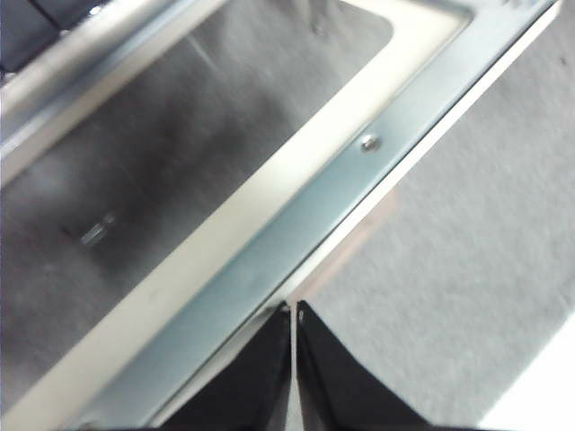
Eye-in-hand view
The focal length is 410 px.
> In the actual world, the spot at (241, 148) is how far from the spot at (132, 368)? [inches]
Roughly 6.1 inches.
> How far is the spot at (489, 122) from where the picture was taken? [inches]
Roughly 11.0 inches.
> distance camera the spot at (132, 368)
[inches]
Roughly 4.9 inches.
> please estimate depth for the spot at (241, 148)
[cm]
Roughly 25.0 centimetres.
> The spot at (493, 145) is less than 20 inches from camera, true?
Yep.
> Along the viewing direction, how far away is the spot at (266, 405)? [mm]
Roughly 72 millimetres.
